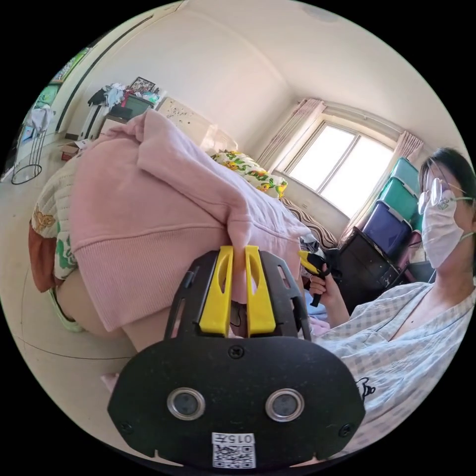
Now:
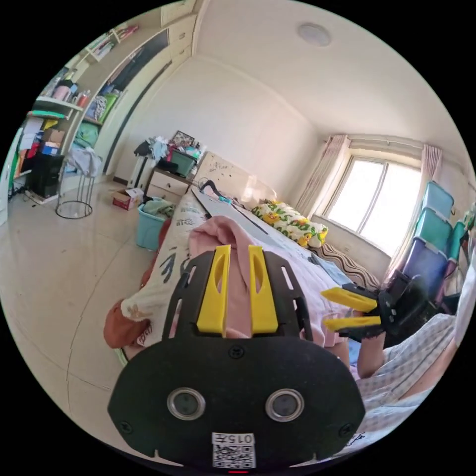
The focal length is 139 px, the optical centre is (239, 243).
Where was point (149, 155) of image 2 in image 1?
[103, 103]
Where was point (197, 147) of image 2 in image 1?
[156, 91]
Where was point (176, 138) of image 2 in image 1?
[135, 84]
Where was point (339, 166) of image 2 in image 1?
[308, 128]
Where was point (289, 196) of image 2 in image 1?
[251, 149]
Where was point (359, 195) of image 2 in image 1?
[324, 158]
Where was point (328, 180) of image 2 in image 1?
[294, 138]
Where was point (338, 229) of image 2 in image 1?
[299, 186]
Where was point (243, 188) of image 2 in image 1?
[202, 137]
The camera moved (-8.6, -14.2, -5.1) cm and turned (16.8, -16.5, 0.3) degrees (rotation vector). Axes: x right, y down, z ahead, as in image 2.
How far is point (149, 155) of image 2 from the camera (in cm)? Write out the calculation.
Match in image 1: (103, 103)
Lens distortion: too large to triangulate
Depth by eye ≈ 154.6 cm
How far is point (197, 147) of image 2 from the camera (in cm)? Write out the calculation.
Match in image 1: (156, 91)
Lens distortion: too large to triangulate
Depth by eye ≈ 208.0 cm
